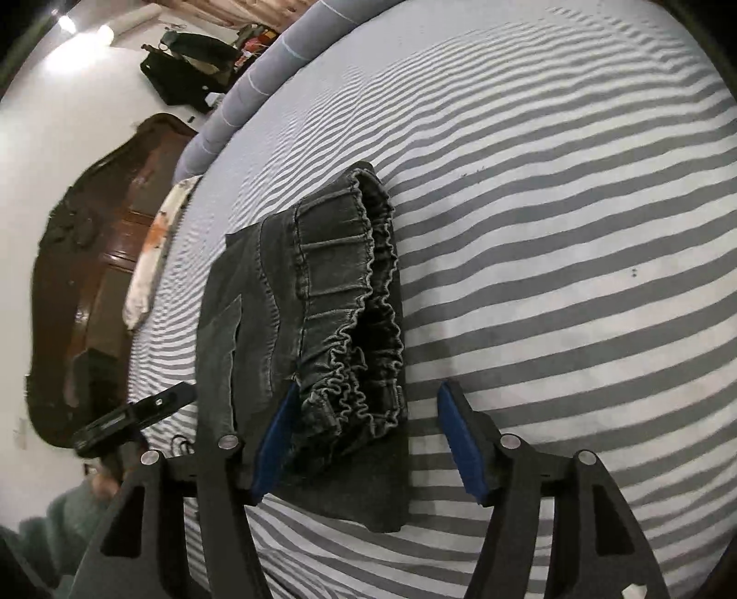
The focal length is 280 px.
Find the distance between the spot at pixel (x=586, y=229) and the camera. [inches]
Around 3.4 inches
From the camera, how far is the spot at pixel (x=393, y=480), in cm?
Around 10.8 centimeters
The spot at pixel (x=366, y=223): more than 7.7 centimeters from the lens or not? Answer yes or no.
Yes
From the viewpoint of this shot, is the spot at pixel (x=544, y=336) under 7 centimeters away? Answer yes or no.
No
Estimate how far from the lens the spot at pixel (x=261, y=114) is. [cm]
Around 65.6 centimeters
